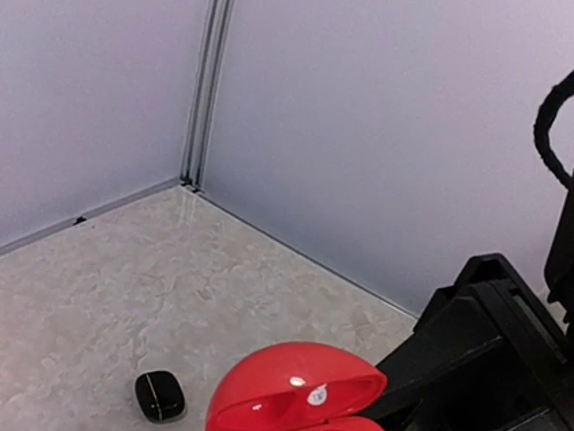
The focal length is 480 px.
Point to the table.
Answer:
(38, 313)

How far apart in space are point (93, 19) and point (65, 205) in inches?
11.14

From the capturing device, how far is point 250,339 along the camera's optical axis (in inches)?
21.79

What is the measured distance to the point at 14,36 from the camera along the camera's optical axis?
0.505 metres

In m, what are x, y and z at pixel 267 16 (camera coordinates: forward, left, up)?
(0.731, 0.037, 0.319)

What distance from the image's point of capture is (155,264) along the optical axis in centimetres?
63.8

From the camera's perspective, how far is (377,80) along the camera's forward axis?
0.658 metres

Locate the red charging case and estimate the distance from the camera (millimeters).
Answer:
(294,408), 106 millimeters

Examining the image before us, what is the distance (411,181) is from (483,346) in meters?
0.568

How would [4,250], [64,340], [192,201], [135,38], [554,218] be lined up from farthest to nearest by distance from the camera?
[192,201]
[135,38]
[4,250]
[554,218]
[64,340]

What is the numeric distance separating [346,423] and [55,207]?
0.681 metres

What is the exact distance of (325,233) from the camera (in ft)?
2.595

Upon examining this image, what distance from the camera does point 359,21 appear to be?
643 millimetres

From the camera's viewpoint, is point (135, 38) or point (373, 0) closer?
point (373, 0)

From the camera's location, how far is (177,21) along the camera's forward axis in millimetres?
717

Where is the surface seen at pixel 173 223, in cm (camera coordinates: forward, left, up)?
(73.4, 17.6, -1.1)

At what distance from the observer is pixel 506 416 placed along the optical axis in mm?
129

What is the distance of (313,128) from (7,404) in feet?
1.865

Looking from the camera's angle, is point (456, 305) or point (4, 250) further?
point (4, 250)
